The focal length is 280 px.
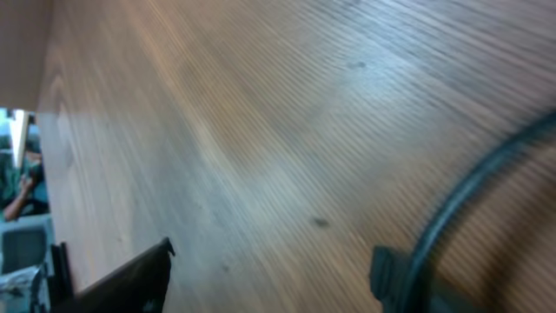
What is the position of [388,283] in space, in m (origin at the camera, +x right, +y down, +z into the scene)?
(0.034, 0.038, 0.084)

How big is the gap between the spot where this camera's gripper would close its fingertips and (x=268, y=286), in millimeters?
50

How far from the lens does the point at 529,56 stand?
0.074 m

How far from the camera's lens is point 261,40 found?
0.143 metres

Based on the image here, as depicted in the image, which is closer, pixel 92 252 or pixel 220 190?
pixel 220 190

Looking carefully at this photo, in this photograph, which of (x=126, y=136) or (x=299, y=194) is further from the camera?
(x=126, y=136)

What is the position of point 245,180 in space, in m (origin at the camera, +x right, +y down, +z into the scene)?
(-0.016, 0.013, 0.149)

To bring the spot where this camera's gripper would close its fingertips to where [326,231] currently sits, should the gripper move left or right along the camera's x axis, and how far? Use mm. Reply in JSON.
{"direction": "right", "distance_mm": 21}

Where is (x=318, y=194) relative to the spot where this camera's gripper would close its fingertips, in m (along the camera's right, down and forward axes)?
(0.018, -0.019, 0.023)

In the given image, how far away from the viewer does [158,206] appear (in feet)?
0.706

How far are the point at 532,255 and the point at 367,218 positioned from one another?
4.5cm

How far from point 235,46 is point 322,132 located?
0.077 meters

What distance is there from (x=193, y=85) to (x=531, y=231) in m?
0.178

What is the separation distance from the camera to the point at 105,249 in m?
0.295

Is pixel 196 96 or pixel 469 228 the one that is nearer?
pixel 469 228

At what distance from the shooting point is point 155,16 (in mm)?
228

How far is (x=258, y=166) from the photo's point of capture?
0.142 metres

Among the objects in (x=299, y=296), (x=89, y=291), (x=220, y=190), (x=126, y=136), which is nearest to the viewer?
(x=89, y=291)

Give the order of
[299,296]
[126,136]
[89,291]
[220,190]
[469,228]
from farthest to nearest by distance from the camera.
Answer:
1. [126,136]
2. [220,190]
3. [299,296]
4. [469,228]
5. [89,291]

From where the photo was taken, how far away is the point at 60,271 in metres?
0.393

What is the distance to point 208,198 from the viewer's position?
170 millimetres

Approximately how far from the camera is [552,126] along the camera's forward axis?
71 millimetres

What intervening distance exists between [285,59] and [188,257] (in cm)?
13.8

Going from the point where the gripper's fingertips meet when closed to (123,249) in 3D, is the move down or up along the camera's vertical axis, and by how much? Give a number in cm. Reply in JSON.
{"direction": "down", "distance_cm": 5.3}

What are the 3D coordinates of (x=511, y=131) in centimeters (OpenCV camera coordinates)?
(6.5, -0.7, 7.6)

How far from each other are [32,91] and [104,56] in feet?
1.524
